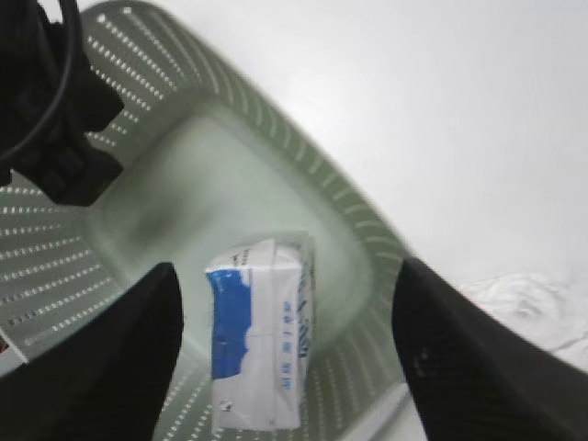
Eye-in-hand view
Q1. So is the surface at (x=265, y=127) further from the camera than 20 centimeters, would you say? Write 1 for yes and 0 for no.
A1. 1

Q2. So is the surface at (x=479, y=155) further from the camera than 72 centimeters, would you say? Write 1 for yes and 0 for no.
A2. 0

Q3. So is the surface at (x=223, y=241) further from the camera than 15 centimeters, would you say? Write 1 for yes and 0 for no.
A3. 1

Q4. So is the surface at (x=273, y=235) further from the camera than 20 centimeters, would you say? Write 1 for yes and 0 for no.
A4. 1

